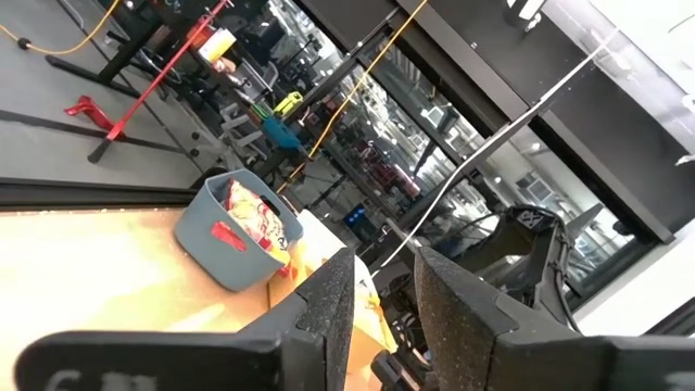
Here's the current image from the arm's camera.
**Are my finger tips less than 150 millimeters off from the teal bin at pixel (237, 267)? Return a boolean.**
False

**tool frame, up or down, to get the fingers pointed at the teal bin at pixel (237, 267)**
Down

